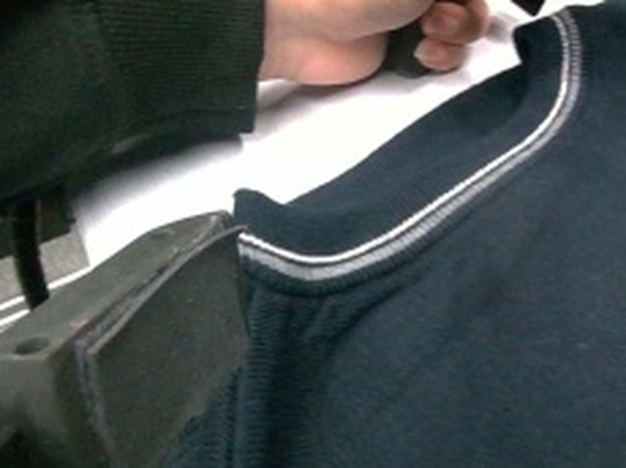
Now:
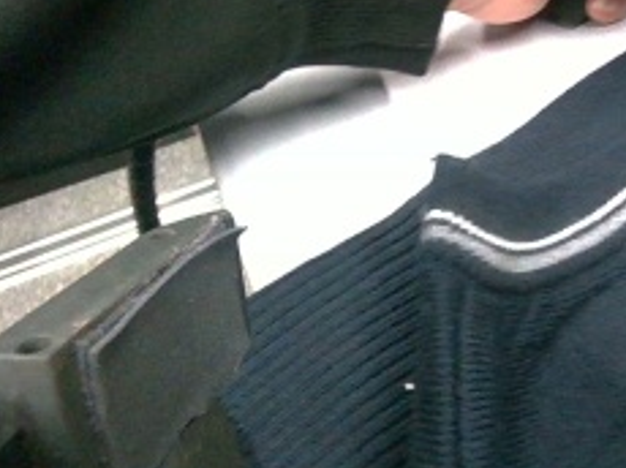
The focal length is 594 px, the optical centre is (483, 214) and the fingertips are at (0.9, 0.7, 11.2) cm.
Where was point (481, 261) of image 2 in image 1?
[269, 268]
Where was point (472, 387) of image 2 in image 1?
[252, 373]
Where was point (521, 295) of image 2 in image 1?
[313, 298]
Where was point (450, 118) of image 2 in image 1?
[286, 163]
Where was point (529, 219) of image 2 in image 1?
[324, 237]
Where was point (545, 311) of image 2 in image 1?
[337, 311]
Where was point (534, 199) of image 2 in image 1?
[331, 222]
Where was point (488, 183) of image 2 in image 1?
[285, 210]
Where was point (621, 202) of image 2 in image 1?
[416, 222]
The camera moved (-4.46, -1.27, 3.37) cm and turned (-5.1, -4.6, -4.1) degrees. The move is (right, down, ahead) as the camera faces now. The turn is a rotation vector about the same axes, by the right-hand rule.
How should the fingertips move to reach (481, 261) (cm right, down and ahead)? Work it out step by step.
Same point in image 1: (269, 268)
Lens distortion: small
Corrected for the turn = (269, 268) rotated by (5.1, 4.6, 4.1) degrees = (321, 201)
Disparity in x = 321 - 481 = -160 px
Pixels from centre = 321 - 483 = -162 px
Depth = (focal length * move right - pixels from centre * move ahead) / disparity = (594 * (-4.46) - (-162) * 3.37) / (-160) = (-2649.24 - (-545.94)) / (-160) = -2103.3 / (-160) = 13.1 cm
Right of the camera = (x - centre x) * depth / focal length = (481 - 483) * 13.1 / 594 = 0.0 cm
Down from the camera = (y - centre y) * depth / focal length = (261 - 214) * 13.1 / 594 = 1.0 cm
Offset = (right, down, depth) - fingertips = (0.0, 1.0, 13.1) - (0.9, 0.7, 11.2) = (-0.9, 0.3, 1.9) cm
Would closing now pinch that exact spot? no
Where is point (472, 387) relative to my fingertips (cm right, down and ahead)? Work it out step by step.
Same point in image 1: (252, 373)
Lens distortion: small
Corrected for the turn = (252, 373) rotated by (5.1, 4.6, 4.1) degrees = (301, 300)
Disparity in x = 301 - 472 = -171 px
Pixels from centre = 301 - 483 = -182 px
Depth = (focal length * move right - pixels from centre * move ahead) / disparity = (594 * (-4.46) - (-182) * 3.37) / (-171) = (-2649.24 - (-613.34)) / (-171) = -2035.9 / (-171) = 11.9 cm
Right of the camera = (x - centre x) * depth / focal length = (472 - 483) * 11.9 / 594 = -0.2 cm
Down from the camera = (y - centre y) * depth / focal length = (387 - 214) * 11.9 / 594 = 3.5 cm
Offset = (right, down, depth) - fingertips = (-0.2, 3.5, 11.9) - (0.9, 0.7, 11.2) = (-1.1, 2.8, 0.7) cm
Would closing now pinch that exact spot? no
